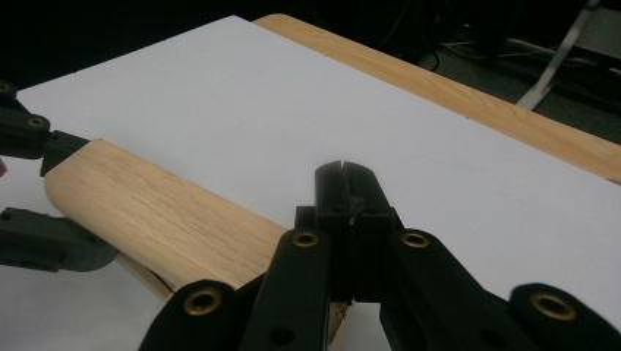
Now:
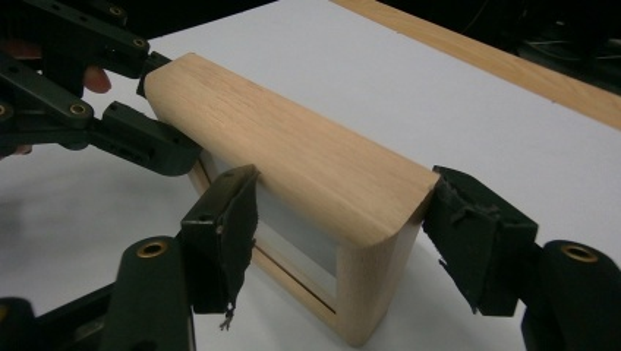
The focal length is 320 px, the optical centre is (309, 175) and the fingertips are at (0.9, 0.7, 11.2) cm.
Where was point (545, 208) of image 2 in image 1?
[455, 230]
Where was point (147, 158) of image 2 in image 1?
[57, 264]
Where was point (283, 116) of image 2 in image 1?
[206, 215]
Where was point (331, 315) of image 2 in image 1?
out of view
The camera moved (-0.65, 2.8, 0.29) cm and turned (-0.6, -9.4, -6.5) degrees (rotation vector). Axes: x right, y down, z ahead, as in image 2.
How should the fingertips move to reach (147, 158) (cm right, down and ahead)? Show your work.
Same point in image 1: (57, 264)
Lens distortion: small
Corrected for the turn = (57, 264) rotated by (0.6, 9.4, 6.5) degrees = (126, 228)
Shift in y = 228 - 158 = 70 px
Pixels from centre = 228 - 175 = 53 px
Depth = (focal length · move down - pixels from centre · move ahead) / shift = (320 · 2.8 - 53 · 0.29) / 70 = (896 - 15.37) / 70 = 880.63 / 70 = 12.6 cm
Right of the camera = (x - centre x) · depth / focal length = (147 - 309) · 12.6 / 320 = -6.4 cm
Down from the camera = (y - centre y) · depth / focal length = (158 - 175) · 12.6 / 320 = -0.7 cm
From the fingertips = (right, down, depth) - fingertips = (-6.4, -0.7, 12.6) - (0.9, 0.7, 11.2) = (-7.3, -1.4, 1.4) cm
Between the fingers? no
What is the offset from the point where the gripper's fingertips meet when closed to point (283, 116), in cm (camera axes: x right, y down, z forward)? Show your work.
Same point in image 1: (206, 215)
Lens distortion: small
Corrected for the turn = (206, 215) rotated by (0.6, 9.4, 6.5) degrees = (258, 202)
Shift in y = 202 - 116 = 86 px
Pixels from centre = 202 - 175 = 27 px
Depth = (focal length · move down - pixels from centre · move ahead) / shift = (320 · 2.8 - 27 · 0.29) / 86 = (896 - 7.83) / 86 = 888.17 / 86 = 10.3 cm
Right of the camera = (x - centre x) · depth / focal length = (283 - 309) · 10.3 / 320 = -0.8 cm
Down from the camera = (y - centre y) · depth / focal length = (116 - 175) · 10.3 / 320 = -1.9 cm
From the fingertips = (right, down, depth) - fingertips = (-0.8, -1.9, 10.3) - (0.9, 0.7, 11.2) = (-1.7, -2.6, -0.9) cm
Between the fingers? no
